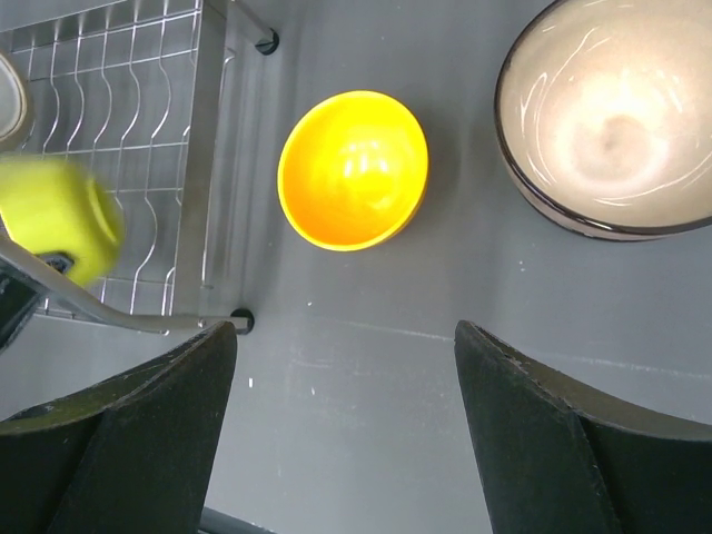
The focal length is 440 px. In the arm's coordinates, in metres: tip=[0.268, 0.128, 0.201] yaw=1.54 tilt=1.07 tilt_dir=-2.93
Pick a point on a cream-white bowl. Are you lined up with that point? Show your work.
Cream-white bowl: at (604, 95)
Spot straight below the gripper: (447, 333)
Error right in the image ≈ 0.103 m
Error up in the image ≈ 0.132 m
Image right, in the arm's axes = (cos(yaw), sin(yaw)) = (cos(1.54), sin(1.54)) = (0.031, 1.000)
Image up, in the arm's axes = (-sin(yaw), cos(yaw)) = (-1.000, 0.031)
Move = error right · image right + error up · image up = 0.103 · (0.031, 1.000) + 0.132 · (-1.000, 0.031) = (-0.129, 0.107) m
Target = tip + move = (0.268, 0.128) + (-0.129, 0.107) = (0.139, 0.235) m
Distance to move = √((-0.129)² + 0.107²) = 0.168 m
Lined up (within 0.02 m)? 0.168 ≥ 0.02, so no
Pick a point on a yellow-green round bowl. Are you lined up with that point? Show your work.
Yellow-green round bowl: at (352, 175)
Spot straight below the gripper: (447, 333)
Error right in the image ≈ -0.065 m
Error up in the image ≈ 0.119 m
Image right, in the arm's axes = (cos(yaw), sin(yaw)) = (cos(1.54), sin(1.54)) = (0.031, 1.000)
Image up, in the arm's axes = (-sin(yaw), cos(yaw)) = (-1.000, 0.031)
Move = error right · image right + error up · image up = -0.065 · (0.031, 1.000) + 0.119 · (-1.000, 0.031) = (-0.121, -0.061) m
Target = tip + move = (0.268, 0.128) + (-0.121, -0.061) = (0.147, 0.067) m
Distance to move = √((-0.121)² + (-0.061)²) = 0.136 m
Lined up (within 0.02 m)? 0.136 ≥ 0.02, so no
